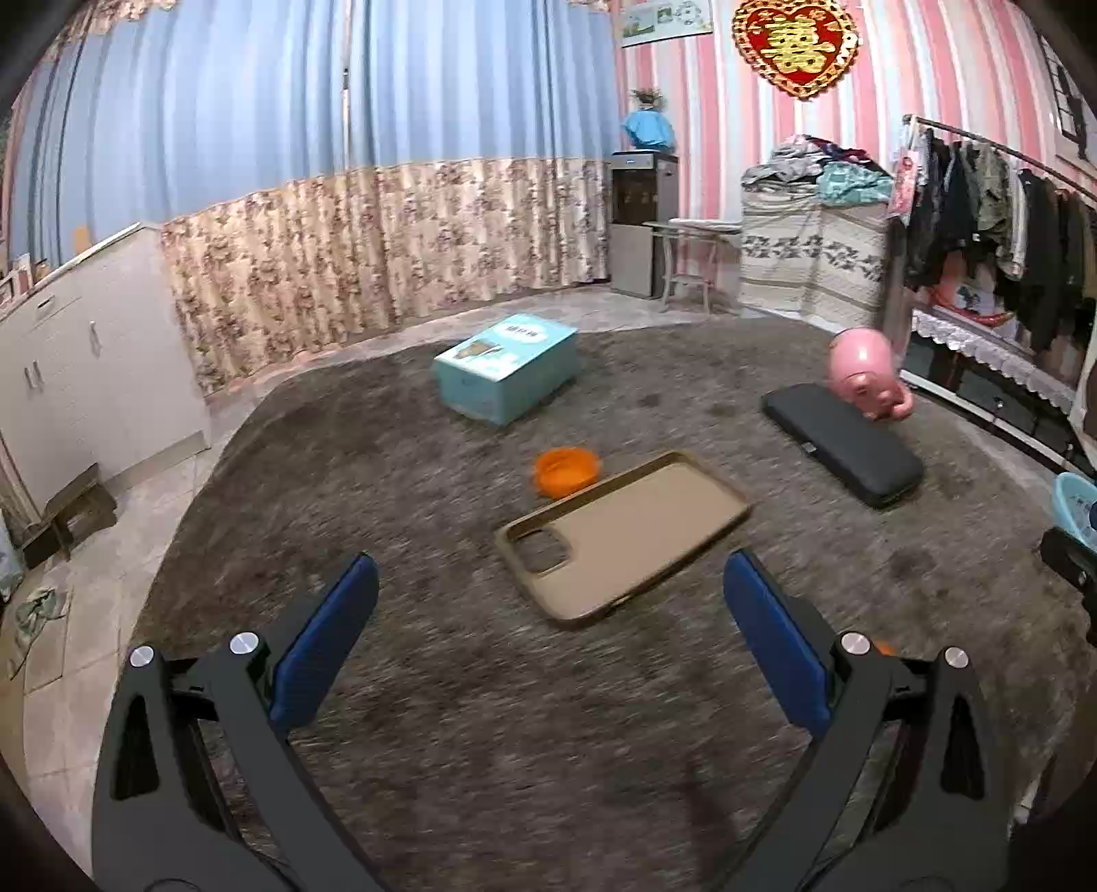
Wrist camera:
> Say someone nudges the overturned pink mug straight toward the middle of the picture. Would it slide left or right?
left
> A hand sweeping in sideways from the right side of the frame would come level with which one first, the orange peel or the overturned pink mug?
the overturned pink mug
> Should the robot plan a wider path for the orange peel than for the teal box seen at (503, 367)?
no
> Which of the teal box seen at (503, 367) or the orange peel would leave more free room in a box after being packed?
the orange peel
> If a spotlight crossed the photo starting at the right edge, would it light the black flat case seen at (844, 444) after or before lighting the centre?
before
